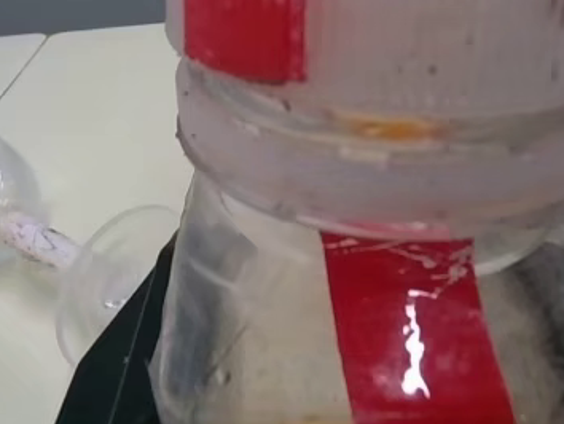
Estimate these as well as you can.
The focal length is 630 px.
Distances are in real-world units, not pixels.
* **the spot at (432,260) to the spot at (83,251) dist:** 9 in
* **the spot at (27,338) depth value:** 11 in
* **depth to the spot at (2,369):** 10 in
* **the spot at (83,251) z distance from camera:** 11 in
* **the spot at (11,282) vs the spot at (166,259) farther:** the spot at (11,282)
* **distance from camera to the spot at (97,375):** 3 in
